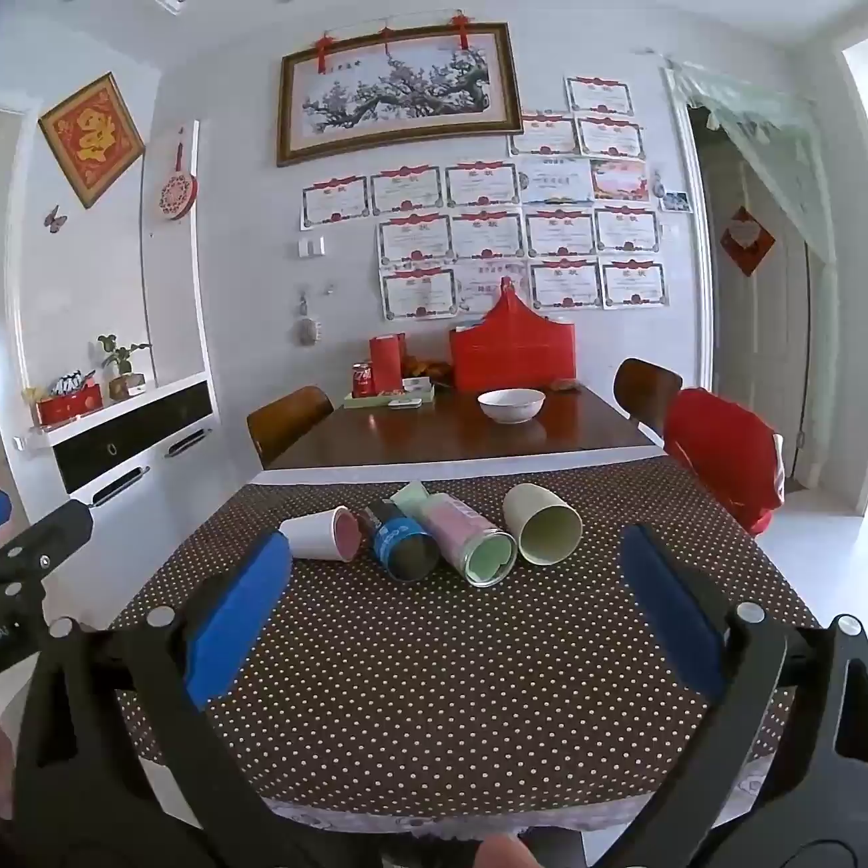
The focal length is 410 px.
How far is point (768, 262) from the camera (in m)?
1.73
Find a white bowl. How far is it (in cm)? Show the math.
Location: (514, 411)
Opposite edges: (480, 406), (541, 406)
Apparent span = 541 - 480 = 61 px
Physical span ≈ 15.0 cm
Depth = focal length * physical span / apparent span = 410 * 15.0 / 61 = 100.8 cm
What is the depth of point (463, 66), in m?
1.21
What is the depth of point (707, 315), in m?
1.46
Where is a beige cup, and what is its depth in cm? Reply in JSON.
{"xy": [544, 525], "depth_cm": 48.6}
